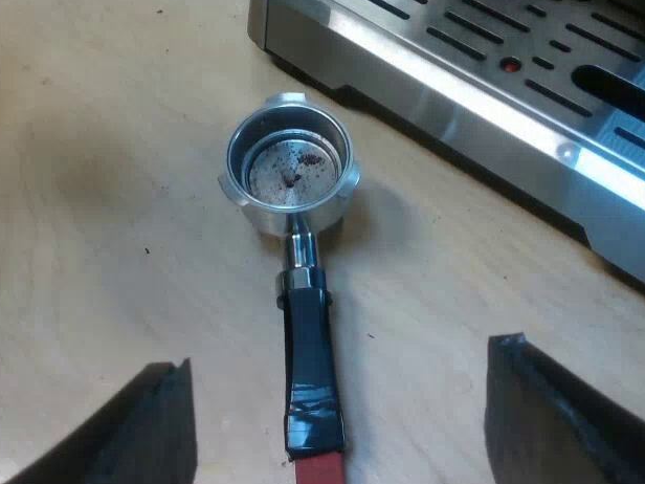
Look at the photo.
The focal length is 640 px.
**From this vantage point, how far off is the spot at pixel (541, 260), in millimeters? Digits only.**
330

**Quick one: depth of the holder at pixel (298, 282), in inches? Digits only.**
11.4

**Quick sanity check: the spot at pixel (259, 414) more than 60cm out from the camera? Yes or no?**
No.

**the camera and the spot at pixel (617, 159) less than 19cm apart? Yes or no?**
No.

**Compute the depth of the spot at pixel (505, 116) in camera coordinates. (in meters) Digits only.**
0.312

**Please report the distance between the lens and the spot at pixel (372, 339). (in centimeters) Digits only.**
31.3

